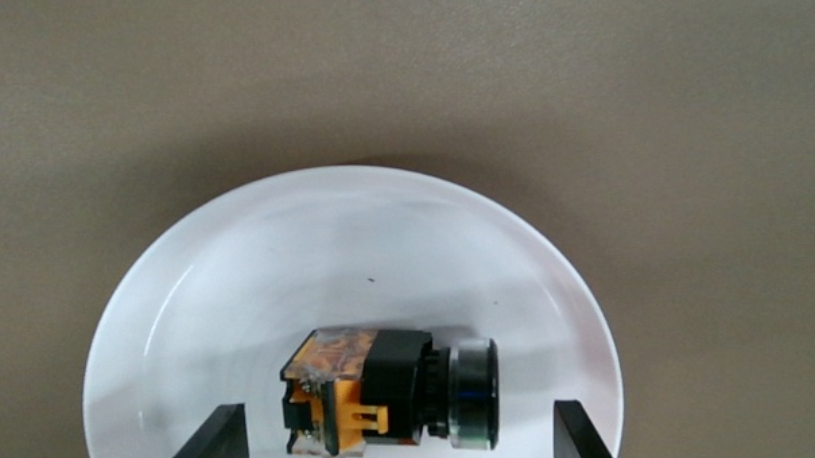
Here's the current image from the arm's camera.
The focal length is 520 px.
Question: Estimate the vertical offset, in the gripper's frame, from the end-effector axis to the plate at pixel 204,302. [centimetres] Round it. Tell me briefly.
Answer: Go 3 centimetres up.

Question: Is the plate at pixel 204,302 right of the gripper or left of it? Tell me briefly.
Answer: Hmm, left.

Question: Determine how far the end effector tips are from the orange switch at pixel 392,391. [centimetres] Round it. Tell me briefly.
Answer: 1 centimetre away.

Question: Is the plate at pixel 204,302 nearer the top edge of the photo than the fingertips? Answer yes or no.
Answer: Yes.

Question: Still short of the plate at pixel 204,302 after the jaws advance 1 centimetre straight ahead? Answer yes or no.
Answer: yes

